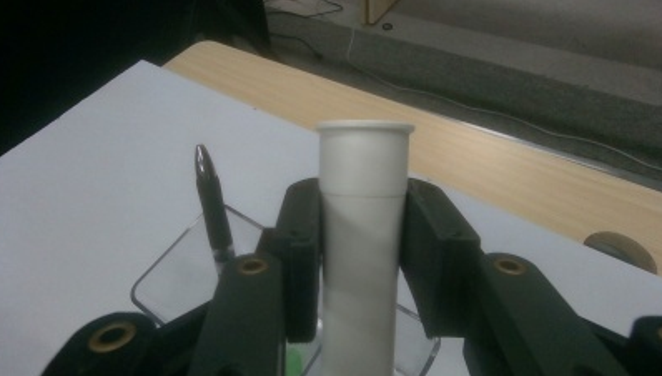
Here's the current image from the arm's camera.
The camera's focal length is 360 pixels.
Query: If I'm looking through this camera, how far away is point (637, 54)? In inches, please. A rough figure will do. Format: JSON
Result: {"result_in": 56}
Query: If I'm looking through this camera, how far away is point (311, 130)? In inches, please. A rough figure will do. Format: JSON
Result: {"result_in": 15}
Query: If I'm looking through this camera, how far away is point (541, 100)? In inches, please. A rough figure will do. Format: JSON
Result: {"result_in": 52}
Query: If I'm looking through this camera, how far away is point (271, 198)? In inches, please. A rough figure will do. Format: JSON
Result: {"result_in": 12}
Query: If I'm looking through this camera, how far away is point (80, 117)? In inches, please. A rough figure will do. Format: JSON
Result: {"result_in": 16}
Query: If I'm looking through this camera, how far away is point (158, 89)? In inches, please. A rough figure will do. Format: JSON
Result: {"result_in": 17}
